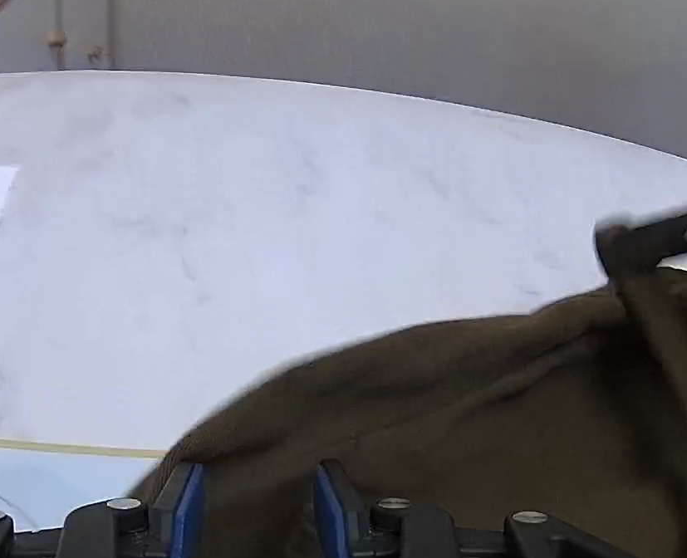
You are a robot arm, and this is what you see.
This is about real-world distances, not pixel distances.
distance between pixel [593, 15] and pixel [256, 49] ... 635 millimetres
pixel [2, 180] z-depth ... 349 millimetres
pixel [54, 120] or pixel [593, 15] farther away ... pixel [593, 15]
